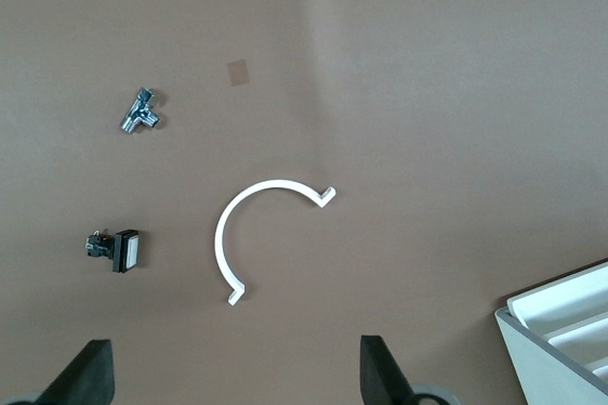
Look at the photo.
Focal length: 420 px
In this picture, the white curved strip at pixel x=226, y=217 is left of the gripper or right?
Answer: left
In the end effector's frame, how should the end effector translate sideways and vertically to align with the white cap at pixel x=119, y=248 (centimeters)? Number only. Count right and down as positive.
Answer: [-17.3, 4.5]
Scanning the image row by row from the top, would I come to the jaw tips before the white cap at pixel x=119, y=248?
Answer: no
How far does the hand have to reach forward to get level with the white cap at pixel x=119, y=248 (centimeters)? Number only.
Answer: 35.6
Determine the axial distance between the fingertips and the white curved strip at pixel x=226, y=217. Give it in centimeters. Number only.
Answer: 37.8
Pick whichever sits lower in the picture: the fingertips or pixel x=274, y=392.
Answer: pixel x=274, y=392
